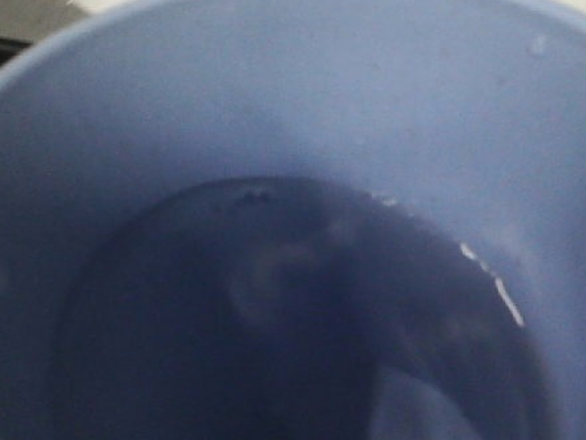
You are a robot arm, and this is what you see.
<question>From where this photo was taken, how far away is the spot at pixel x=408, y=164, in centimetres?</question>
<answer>15.4 centimetres</answer>
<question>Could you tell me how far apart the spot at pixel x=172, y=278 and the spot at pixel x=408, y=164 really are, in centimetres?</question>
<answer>6.2 centimetres</answer>
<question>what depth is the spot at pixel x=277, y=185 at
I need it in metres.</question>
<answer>0.158 metres</answer>
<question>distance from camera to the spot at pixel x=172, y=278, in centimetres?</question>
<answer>15.3 centimetres</answer>
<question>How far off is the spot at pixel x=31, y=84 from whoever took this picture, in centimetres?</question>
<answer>13.2 centimetres</answer>
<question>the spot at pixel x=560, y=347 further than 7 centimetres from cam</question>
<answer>Yep</answer>
